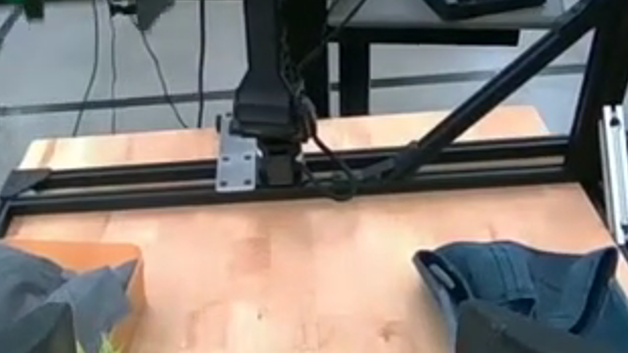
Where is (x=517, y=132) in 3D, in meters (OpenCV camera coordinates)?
(0.264, -0.056, 0.935)

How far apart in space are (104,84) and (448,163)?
2.32 meters

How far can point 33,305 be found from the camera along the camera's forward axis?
1.898ft

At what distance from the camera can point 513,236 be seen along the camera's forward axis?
31.04 inches

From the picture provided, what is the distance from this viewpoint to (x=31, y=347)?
8.1cm

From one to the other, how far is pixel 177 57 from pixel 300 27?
2.03 metres

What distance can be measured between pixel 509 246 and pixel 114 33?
9.636 feet

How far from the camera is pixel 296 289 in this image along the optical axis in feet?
2.38

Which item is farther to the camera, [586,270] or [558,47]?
[558,47]

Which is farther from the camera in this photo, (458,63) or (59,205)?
(458,63)

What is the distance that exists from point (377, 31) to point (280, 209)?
1.401 ft

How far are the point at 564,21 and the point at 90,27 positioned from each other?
305.2cm

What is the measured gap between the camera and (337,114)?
50.58 inches

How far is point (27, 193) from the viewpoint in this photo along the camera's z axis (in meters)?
0.84

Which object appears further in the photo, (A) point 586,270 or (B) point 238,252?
(B) point 238,252

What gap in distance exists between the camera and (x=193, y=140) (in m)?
0.95

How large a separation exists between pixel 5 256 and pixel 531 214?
1.945 ft

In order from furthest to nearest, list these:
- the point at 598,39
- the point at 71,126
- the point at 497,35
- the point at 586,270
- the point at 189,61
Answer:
the point at 189,61
the point at 71,126
the point at 497,35
the point at 598,39
the point at 586,270

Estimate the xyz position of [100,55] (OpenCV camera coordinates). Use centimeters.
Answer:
(-104.4, -59.1, 310.5)

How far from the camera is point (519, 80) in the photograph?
787 millimetres

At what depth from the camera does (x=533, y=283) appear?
2.234 ft

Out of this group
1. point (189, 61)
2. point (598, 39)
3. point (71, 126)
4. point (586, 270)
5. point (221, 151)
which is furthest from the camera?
point (189, 61)

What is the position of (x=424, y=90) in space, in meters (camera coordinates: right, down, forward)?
(0.414, -0.333, 2.692)
